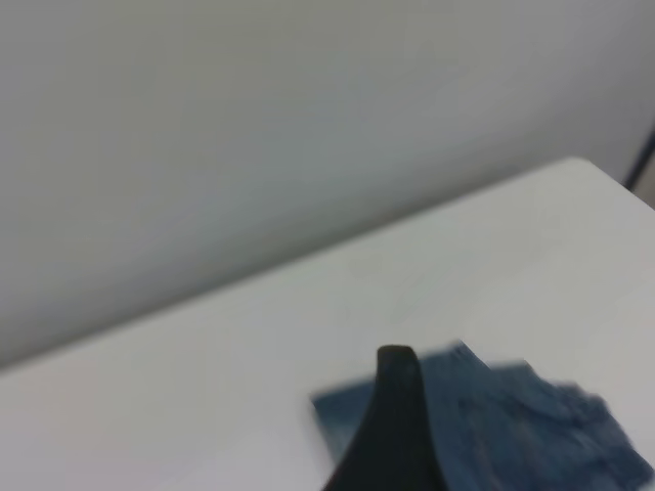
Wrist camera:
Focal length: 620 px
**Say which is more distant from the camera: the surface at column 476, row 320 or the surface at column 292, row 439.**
the surface at column 476, row 320

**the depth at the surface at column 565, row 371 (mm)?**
690 mm

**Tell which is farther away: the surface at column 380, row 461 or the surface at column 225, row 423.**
the surface at column 225, row 423

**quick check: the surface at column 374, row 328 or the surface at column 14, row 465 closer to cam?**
the surface at column 14, row 465

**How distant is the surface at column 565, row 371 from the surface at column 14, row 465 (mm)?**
566 mm

